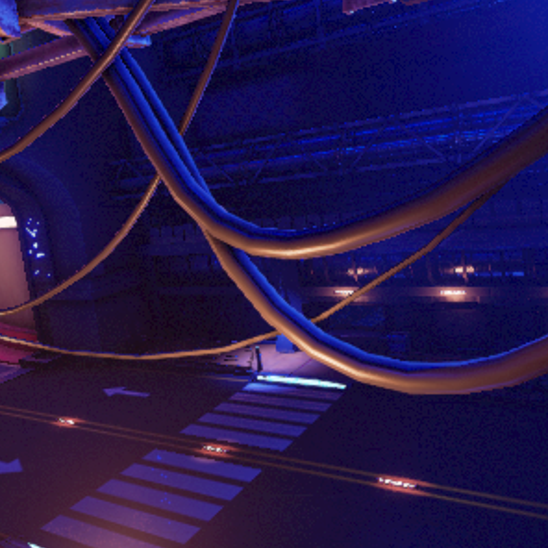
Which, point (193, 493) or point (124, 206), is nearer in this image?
point (193, 493)

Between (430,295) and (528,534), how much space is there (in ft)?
41.7

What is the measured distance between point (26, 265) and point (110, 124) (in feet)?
31.1

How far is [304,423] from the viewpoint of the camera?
22132 mm

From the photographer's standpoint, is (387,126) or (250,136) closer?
(387,126)

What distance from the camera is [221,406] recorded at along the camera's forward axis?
24.6m

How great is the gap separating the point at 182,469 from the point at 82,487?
3.26 metres

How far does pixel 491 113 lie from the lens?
75.7 feet

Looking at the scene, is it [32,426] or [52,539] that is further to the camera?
[32,426]

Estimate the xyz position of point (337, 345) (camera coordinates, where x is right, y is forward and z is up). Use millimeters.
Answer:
(440, 4198, -488)

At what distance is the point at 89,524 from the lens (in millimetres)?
17265

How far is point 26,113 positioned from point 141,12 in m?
27.5

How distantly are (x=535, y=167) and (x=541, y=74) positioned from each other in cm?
1182

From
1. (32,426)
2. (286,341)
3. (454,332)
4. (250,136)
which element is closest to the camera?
(32,426)

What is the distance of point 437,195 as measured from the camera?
3.35 m

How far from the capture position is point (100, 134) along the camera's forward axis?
106ft

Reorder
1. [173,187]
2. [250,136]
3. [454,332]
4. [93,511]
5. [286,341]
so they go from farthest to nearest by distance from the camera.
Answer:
[250,136] → [286,341] → [454,332] → [93,511] → [173,187]

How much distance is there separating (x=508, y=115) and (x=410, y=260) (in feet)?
65.7

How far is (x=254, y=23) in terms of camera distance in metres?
30.1

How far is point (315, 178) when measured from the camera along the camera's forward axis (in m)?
29.0

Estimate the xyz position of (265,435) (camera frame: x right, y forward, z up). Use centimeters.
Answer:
(-34, 2149, -573)

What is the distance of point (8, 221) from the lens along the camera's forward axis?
36.2 m

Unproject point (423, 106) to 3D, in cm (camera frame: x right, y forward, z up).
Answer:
(891, 3549, 1015)
